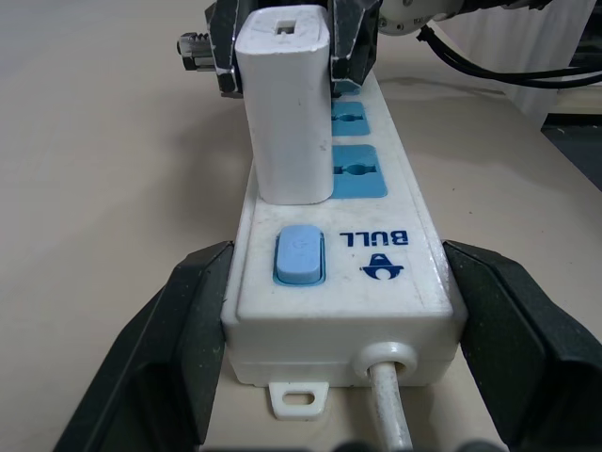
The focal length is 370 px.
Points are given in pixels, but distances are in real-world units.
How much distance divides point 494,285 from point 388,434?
0.039 meters

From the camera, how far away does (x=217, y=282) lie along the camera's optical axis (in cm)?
8.8

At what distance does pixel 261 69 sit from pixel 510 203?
0.459ft

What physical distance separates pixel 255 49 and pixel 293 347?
70 mm

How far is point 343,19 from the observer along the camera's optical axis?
3.50 inches

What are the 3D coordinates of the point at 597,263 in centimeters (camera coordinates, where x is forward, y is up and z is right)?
(14.3, -1.4, 11.6)

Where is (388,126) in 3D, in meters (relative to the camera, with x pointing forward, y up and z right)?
(0.150, 0.041, 0.035)

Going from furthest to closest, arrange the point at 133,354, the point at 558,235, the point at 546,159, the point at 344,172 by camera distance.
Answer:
the point at 546,159, the point at 558,235, the point at 344,172, the point at 133,354

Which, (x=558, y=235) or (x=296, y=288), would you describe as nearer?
(x=296, y=288)

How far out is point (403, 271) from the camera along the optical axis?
9.1 centimetres

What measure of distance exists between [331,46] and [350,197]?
4.4 cm

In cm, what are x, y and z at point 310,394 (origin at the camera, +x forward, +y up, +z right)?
(10.1, -4.6, 0.3)

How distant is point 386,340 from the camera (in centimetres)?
8.8

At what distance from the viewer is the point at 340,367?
97 millimetres

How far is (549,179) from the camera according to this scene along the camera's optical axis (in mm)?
185

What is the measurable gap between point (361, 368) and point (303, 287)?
0.084ft

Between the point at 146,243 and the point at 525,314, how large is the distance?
0.432 feet

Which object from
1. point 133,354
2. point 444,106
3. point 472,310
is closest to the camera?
point 133,354

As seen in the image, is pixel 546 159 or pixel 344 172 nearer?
pixel 344 172

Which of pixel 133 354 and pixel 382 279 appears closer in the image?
pixel 133 354

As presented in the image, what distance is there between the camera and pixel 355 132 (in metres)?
0.146

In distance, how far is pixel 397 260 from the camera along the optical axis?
0.094m

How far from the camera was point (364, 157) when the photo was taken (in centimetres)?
13.0
